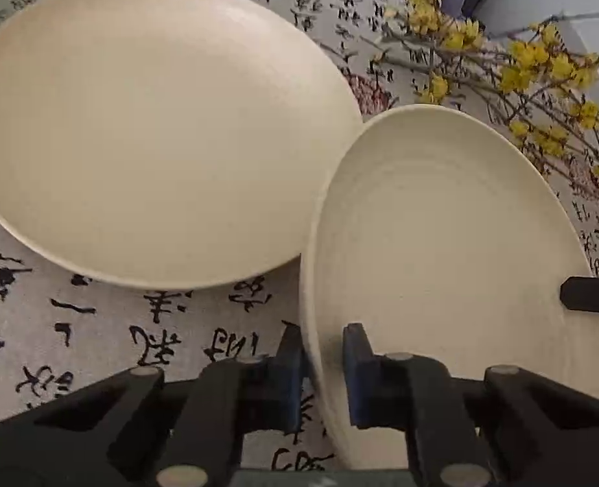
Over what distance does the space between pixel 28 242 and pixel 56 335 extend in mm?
38

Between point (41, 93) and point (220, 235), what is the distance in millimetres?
115

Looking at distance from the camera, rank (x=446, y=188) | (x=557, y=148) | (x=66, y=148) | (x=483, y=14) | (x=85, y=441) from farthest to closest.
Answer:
(x=483, y=14)
(x=557, y=148)
(x=446, y=188)
(x=66, y=148)
(x=85, y=441)

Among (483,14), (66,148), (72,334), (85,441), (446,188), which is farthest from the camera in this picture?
(483,14)

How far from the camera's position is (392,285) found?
19.6 cm

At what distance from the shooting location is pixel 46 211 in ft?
0.594

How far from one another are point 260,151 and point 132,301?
0.100 meters

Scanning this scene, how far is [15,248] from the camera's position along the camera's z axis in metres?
0.170

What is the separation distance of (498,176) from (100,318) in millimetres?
197

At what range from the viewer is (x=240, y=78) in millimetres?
256

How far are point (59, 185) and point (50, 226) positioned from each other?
0.024 m

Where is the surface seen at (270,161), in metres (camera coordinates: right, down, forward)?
(-0.015, -0.040, 0.235)

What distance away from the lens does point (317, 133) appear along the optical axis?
0.244 meters

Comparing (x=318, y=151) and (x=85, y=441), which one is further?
(x=318, y=151)

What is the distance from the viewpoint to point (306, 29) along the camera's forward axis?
1.010 feet

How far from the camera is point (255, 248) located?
0.671ft

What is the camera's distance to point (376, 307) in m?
0.187

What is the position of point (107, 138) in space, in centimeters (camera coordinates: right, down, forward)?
(-9.0, -4.8, 21.1)

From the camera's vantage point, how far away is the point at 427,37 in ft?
0.941

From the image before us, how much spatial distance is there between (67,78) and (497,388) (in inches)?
9.17

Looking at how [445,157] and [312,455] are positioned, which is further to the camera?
[445,157]

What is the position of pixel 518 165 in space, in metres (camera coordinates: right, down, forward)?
(0.112, -0.039, 0.229)

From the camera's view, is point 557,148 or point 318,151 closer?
point 318,151
